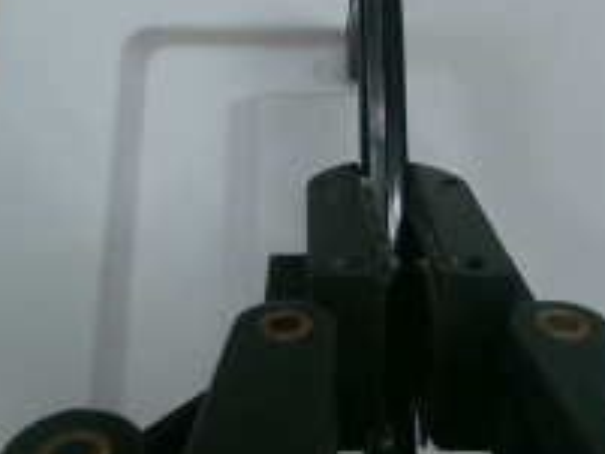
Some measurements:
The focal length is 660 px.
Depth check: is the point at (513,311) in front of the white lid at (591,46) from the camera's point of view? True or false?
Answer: true
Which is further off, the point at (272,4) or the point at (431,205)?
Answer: The point at (272,4), by depth.
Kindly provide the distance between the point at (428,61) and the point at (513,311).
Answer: Around 0.117m.
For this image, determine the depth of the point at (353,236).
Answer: Somewhere near 0.086m.
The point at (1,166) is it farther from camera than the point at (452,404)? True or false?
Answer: true
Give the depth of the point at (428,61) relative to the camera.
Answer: 0.177m or so.
